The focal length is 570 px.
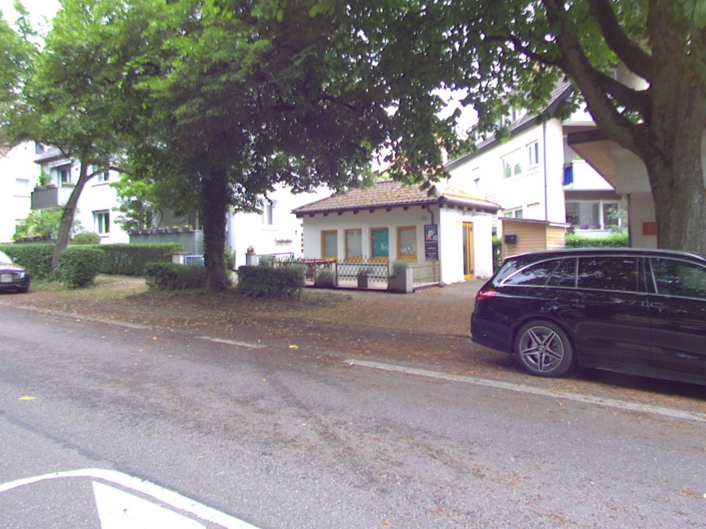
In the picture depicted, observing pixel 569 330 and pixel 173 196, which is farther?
pixel 173 196

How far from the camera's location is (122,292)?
1828 centimetres

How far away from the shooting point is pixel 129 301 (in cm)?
1555

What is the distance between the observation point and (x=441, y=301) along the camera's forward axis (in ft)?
48.7

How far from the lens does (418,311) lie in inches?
500

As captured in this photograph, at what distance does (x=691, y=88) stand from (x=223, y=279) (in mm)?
10921

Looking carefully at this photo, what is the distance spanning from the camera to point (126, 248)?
24572 millimetres

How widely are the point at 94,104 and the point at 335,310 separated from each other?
22.0 feet

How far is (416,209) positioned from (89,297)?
10843mm

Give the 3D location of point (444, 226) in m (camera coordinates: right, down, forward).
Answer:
(3.06, -1.24, 19.21)

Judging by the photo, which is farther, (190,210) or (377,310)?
(190,210)

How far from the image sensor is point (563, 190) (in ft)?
79.3

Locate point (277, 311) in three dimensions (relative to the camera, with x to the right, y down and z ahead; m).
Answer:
(-1.67, 1.00, 12.57)

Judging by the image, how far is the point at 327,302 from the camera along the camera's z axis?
45.4 feet

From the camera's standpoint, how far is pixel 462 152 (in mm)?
14931

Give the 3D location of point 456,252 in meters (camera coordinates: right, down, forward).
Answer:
(3.56, -0.42, 19.83)

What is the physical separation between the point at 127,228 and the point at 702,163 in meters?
24.0

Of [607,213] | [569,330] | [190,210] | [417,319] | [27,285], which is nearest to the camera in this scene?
[569,330]

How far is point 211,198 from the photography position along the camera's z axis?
14397 millimetres

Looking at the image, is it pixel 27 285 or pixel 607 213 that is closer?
pixel 27 285

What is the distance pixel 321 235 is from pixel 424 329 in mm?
12271

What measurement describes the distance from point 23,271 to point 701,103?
1866cm

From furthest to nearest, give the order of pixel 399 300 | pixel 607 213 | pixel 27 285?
pixel 607 213 > pixel 27 285 > pixel 399 300
